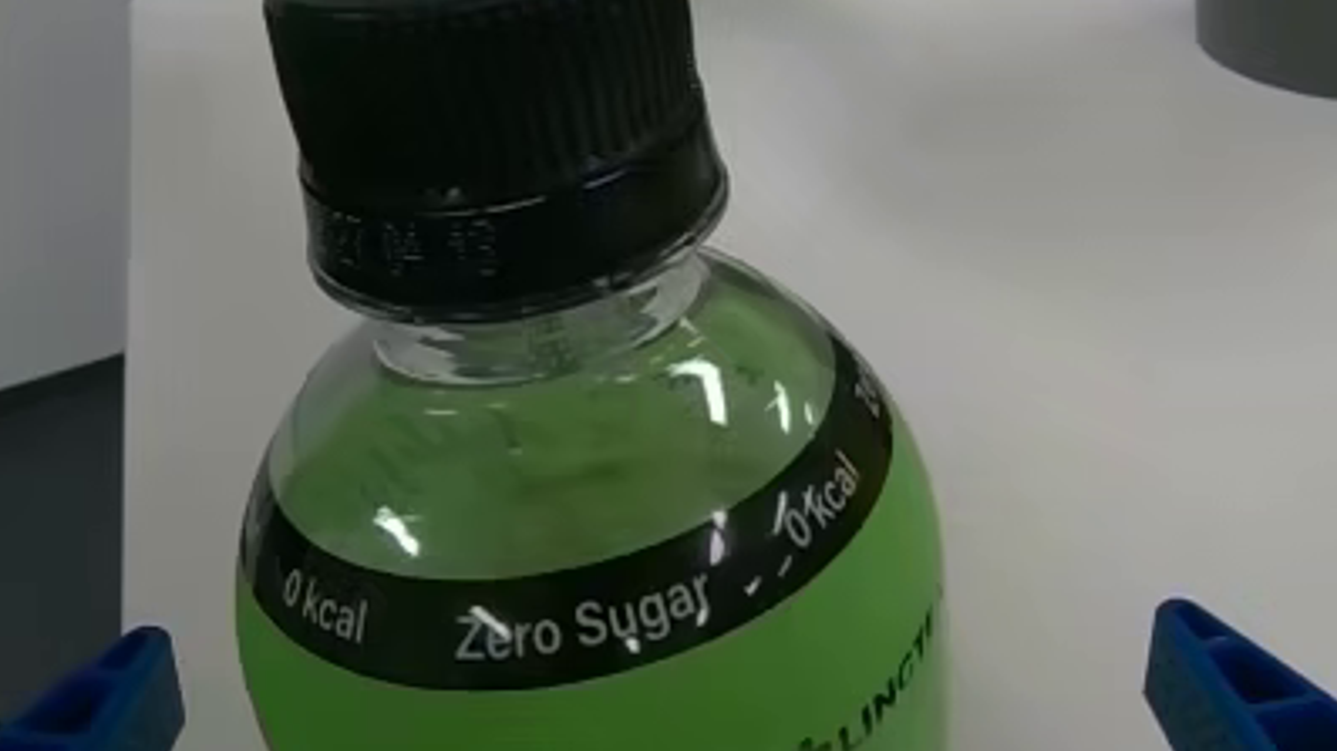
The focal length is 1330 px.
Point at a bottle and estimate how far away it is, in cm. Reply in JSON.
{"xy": [597, 651], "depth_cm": 9.1}
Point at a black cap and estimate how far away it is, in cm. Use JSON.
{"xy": [479, 106], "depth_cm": 8.5}
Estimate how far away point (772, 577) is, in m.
0.095
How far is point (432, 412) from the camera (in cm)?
9.8
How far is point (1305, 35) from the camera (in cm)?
52.1
